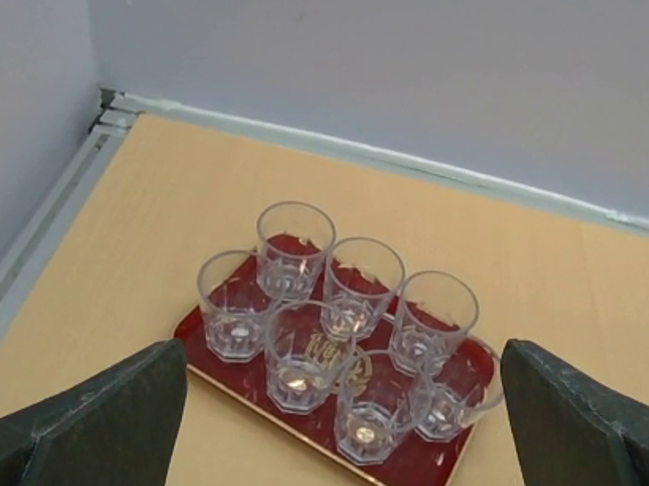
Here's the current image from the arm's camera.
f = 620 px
Point to the tray.
<421, 469>
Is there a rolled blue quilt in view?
no
